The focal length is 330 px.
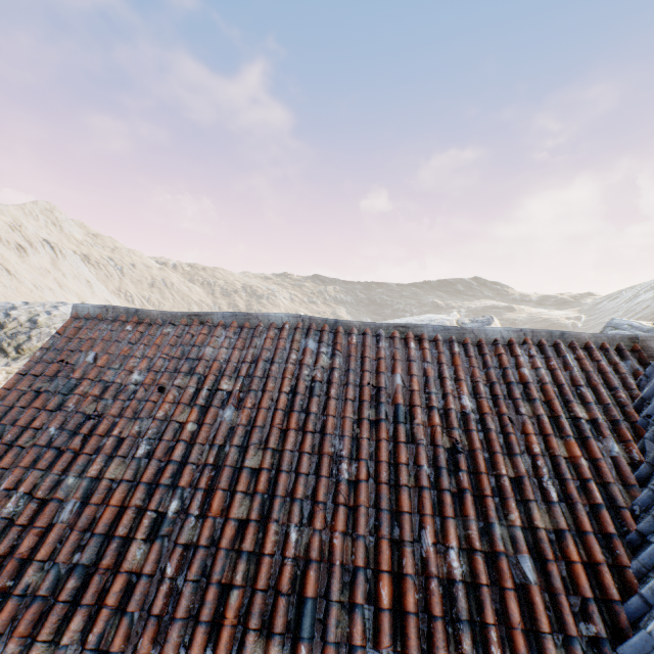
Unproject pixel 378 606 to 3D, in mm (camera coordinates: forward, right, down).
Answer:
(2412, 381, 2062)

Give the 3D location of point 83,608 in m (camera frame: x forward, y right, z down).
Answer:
(2.44, -1.82, 2.10)

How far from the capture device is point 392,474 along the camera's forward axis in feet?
10.2

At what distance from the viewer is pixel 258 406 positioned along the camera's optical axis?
12.0 ft

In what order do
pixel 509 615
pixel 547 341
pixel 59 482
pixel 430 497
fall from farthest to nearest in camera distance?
1. pixel 547 341
2. pixel 59 482
3. pixel 430 497
4. pixel 509 615

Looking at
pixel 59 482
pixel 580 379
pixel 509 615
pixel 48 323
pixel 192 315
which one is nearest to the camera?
pixel 509 615

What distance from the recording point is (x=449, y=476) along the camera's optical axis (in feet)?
10.1

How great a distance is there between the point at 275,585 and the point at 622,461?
333 cm

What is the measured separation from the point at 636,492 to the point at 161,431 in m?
4.56

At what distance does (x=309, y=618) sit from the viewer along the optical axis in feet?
7.76

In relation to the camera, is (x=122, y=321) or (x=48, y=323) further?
(x=48, y=323)

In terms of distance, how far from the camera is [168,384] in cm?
394

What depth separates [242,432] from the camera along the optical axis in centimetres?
343

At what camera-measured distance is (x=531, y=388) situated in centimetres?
369

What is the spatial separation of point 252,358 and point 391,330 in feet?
6.14

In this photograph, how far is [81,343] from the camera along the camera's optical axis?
4.46 meters

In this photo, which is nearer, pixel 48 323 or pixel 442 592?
pixel 442 592

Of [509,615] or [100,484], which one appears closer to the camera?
[509,615]

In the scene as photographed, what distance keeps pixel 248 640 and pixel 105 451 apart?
7.21ft

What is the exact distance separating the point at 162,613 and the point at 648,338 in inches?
225

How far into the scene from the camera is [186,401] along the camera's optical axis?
3.73 metres

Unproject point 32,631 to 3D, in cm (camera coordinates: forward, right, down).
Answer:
(240, -216, 223)

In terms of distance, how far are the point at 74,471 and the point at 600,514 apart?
482 cm
